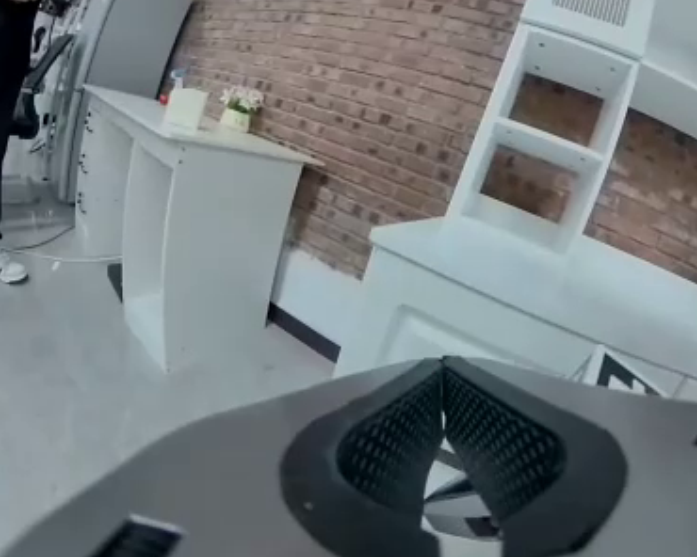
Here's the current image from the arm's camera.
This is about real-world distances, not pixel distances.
The distance from point [660, 168] to point [434, 254] is 89.4 cm.
The range from the camera to point [558, 413] is 6.2 cm.
In camera coordinates, point [660, 168] has a depth of 47.4 cm.
Out of point [530, 313] and point [217, 328], closest to the camera is point [530, 313].
Of point [598, 174] and point [485, 334], the shallower in depth is point [485, 334].
Point [434, 254] sits 29.2 cm from the camera.
